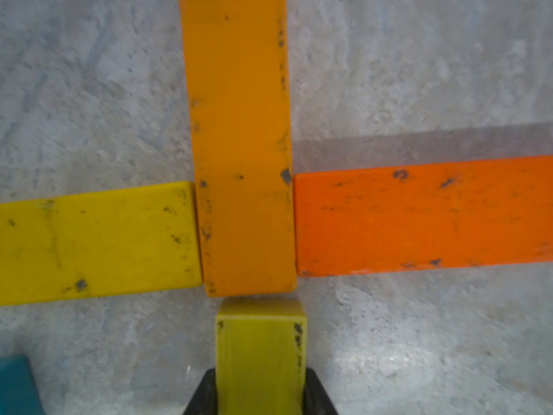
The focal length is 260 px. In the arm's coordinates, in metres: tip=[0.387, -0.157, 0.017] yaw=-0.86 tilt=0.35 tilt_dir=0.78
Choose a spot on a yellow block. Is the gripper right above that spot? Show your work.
Yellow block: at (258, 337)
Spot straight below the gripper: (261, 377)
Gap right in the image ≈ -0.001 m
Gap up in the image ≈ 0.023 m
Image right, in the arm's axes = (cos(yaw), sin(yaw)) = (cos(-0.86), sin(-0.86)) = (0.652, -0.758)
Image up, in the arm's axes = (-sin(yaw), cos(yaw)) = (0.758, 0.652)
Move = gap right × image right + gap up × image up = -0.001 × (0.652, -0.758) + 0.023 × (0.758, 0.652) = (0.017, 0.016) m
Target = tip + move = (0.387, -0.157) + (0.017, 0.016) = (0.404, -0.141) m
Length of the move = √(0.017² + 0.016²) = 0.023 m
Lined up (within 0.02 m)? 0.023 ≥ 0.02, so no
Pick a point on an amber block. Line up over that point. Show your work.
Amber block: at (241, 139)
Spot straight below the gripper: (261, 377)
Gap right in the image ≈ -0.005 m
Gap up in the image ≈ 0.077 m
Image right, in the arm's axes = (cos(yaw), sin(yaw)) = (cos(-0.86), sin(-0.86)) = (0.652, -0.758)
Image up, in the arm's axes = (-sin(yaw), cos(yaw)) = (0.758, 0.652)
Move = gap right × image right + gap up × image up = -0.005 × (0.652, -0.758) + 0.077 × (0.758, 0.652) = (0.055, 0.054) m
Target = tip + move = (0.387, -0.157) + (0.055, 0.054) = (0.442, -0.103) m
Length of the move = √(0.055² + 0.054²) = 0.077 m
Lined up already (within 0.02 m)? 0.077 ≥ 0.02, so no
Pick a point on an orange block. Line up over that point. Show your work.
Orange block: at (450, 214)
Spot straight below the gripper: (261, 377)
Gap right in the image ≈ 0.053 m
Gap up in the image ≈ 0.057 m
Image right, in the arm's axes = (cos(yaw), sin(yaw)) = (cos(-0.86), sin(-0.86)) = (0.652, -0.758)
Image up, in the arm's axes = (-sin(yaw), cos(yaw)) = (0.758, 0.652)
Move = gap right × image right + gap up × image up = 0.053 × (0.652, -0.758) + 0.057 × (0.758, 0.652) = (0.078, -0.003) m
Target = tip + move = (0.387, -0.157) + (0.078, -0.003) = (0.465, -0.160) m
Length of the move = √(0.078² + (-0.003)²) = 0.078 m
Lined up already (within 0.02 m)? 0.078 ≥ 0.02, so no
